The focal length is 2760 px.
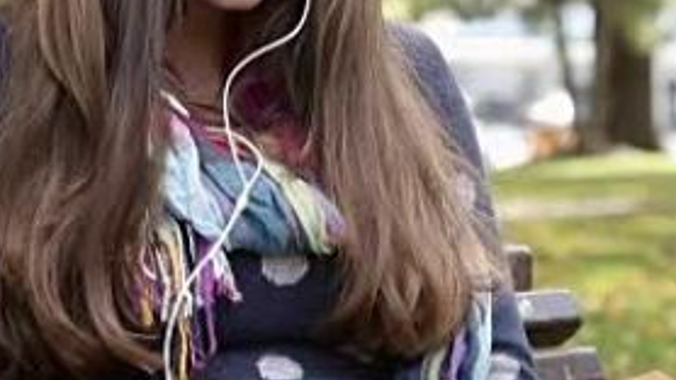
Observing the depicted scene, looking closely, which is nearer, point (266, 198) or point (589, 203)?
point (266, 198)

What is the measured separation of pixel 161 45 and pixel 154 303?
0.26 meters

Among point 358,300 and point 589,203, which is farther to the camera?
point 589,203

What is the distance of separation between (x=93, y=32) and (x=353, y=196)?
1.04 feet

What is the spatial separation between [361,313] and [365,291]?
0.03 m

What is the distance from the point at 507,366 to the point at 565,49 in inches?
1229

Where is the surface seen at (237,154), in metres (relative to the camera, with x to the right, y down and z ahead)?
(-0.10, -0.04, 2.81)

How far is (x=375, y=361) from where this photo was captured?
9.41ft

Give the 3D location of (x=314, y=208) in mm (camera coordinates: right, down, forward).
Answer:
(-23, 18, 2780)

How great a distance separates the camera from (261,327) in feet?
9.16

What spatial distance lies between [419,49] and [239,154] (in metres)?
0.38

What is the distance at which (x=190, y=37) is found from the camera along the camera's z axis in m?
2.90

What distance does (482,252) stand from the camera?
116 inches

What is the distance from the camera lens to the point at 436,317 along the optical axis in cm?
283

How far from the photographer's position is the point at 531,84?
61.0 metres

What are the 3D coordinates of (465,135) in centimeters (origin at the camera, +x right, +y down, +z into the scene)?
(14, -6, 309)

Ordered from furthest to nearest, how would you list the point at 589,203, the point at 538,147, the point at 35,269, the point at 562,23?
the point at 538,147, the point at 562,23, the point at 589,203, the point at 35,269

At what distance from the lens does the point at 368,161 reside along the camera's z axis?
2.83 m

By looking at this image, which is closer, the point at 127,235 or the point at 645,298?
the point at 127,235

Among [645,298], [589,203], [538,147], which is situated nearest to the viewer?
[645,298]

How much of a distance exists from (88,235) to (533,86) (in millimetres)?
58614

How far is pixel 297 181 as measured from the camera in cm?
280

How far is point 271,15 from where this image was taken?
290 centimetres
